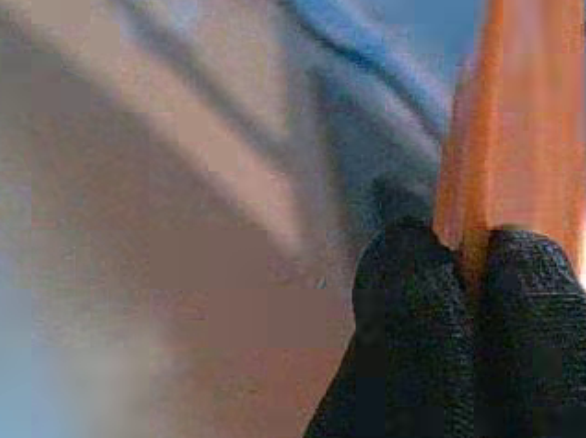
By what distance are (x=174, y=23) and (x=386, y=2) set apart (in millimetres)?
218

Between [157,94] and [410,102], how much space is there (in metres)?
0.302

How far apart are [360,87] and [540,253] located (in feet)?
1.479

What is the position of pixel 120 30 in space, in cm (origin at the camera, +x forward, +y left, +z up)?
(30.6, 6.8, 7.5)

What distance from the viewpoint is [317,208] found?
0.345 metres

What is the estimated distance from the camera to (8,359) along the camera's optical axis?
0.165 meters

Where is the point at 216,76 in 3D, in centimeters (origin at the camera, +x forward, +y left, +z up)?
(35.0, 3.5, 6.5)

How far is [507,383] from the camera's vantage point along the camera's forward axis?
0.067 metres

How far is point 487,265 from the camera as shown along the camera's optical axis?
83 mm

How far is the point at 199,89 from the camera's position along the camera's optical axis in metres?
0.327

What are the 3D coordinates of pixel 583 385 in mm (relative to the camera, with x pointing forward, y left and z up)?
(62, -25, -14)

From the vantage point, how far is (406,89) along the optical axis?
0.557m

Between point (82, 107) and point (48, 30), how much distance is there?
1.40 inches

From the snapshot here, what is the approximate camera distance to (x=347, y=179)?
1.308 ft

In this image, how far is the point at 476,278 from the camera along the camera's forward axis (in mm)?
84

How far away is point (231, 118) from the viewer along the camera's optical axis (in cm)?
33.5
